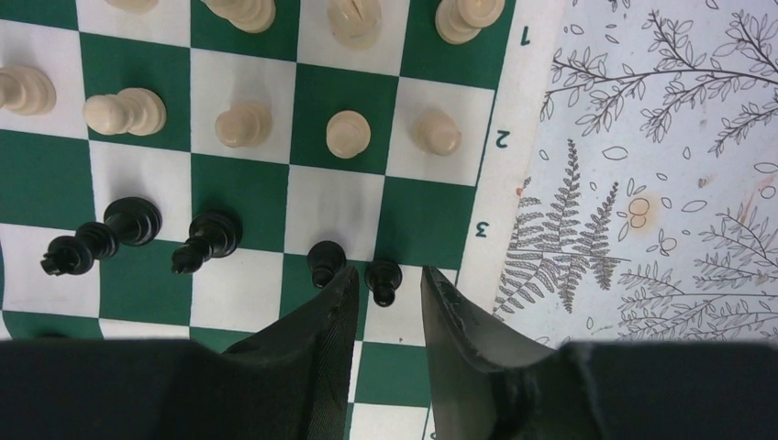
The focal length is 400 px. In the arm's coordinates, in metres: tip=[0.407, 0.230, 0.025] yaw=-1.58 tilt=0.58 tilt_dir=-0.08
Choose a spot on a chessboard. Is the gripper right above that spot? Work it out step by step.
Chessboard: at (414, 208)
Where the gripper would land: (389, 258)
Offset right in the image ≈ 0.010 m
Offset up in the image ≈ 0.021 m
Image right, in the arm's axes = (cos(yaw), sin(yaw)) = (cos(-1.58), sin(-1.58)) = (-0.009, -1.000)
Image up, in the arm's axes = (-sin(yaw), cos(yaw)) = (1.000, -0.009)
Move = offset right × image right + offset up × image up = 0.010 × (-0.009, -1.000) + 0.021 × (1.000, -0.009) = (0.021, -0.010) m
Goal = tip + move = (0.407, 0.230) + (0.021, -0.010) = (0.428, 0.220) m
Distance to move = √(0.021² + (-0.010)²) = 0.023 m
Lined up (within 0.02 m)? 0.023 ≥ 0.02, so no
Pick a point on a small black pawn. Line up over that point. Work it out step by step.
Small black pawn: at (325, 257)
Where the gripper would land: (389, 258)
Offset right in the image ≈ -0.026 m
Offset up in the image ≈ 0.003 m
Image right, in the arm's axes = (cos(yaw), sin(yaw)) = (cos(-1.58), sin(-1.58)) = (-0.009, -1.000)
Image up, in the arm's axes = (-sin(yaw), cos(yaw)) = (1.000, -0.009)
Move = offset right × image right + offset up × image up = -0.026 × (-0.009, -1.000) + 0.003 × (1.000, -0.009) = (0.003, 0.026) m
Goal = tip + move = (0.407, 0.230) + (0.003, 0.026) = (0.410, 0.256) m
Distance to move = √(0.003² + 0.026²) = 0.026 m
Lined up already (within 0.02 m)? 0.026 ≥ 0.02, so no
